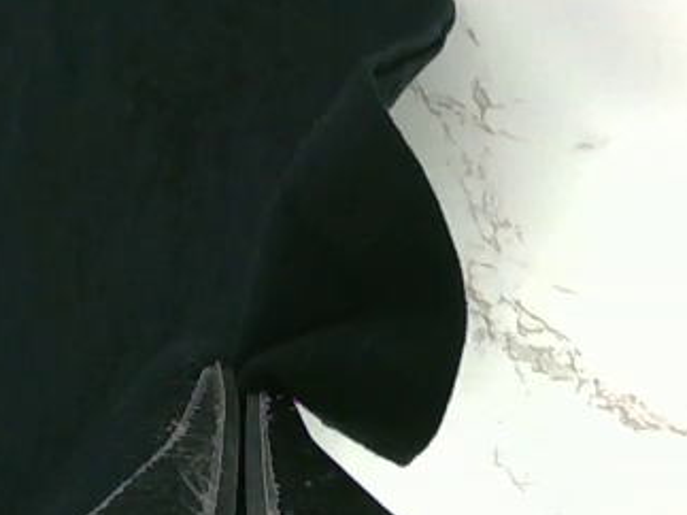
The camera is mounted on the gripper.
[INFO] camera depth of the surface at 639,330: 29.1cm.
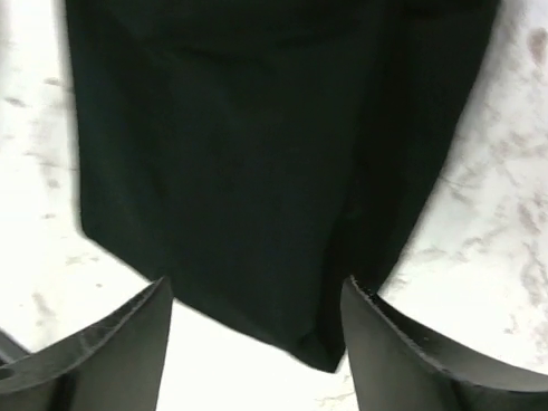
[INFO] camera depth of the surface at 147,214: 30.1cm.
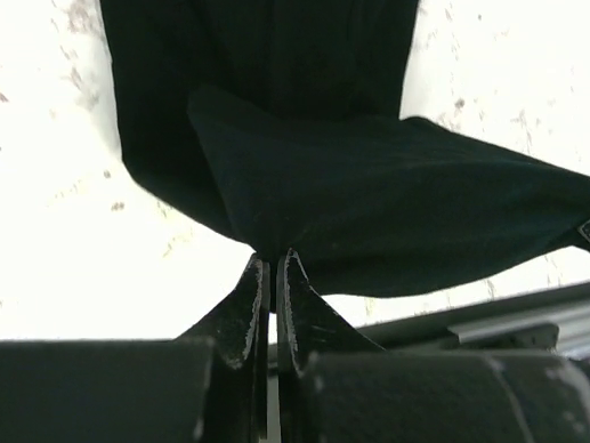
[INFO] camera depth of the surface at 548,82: 49.9cm.
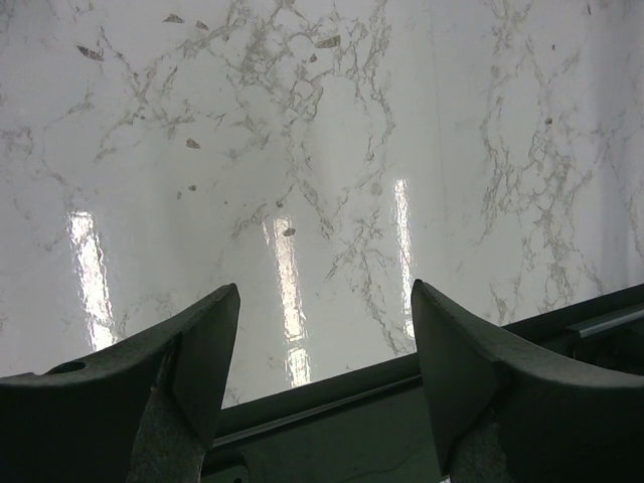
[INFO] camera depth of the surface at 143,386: 7.3cm.
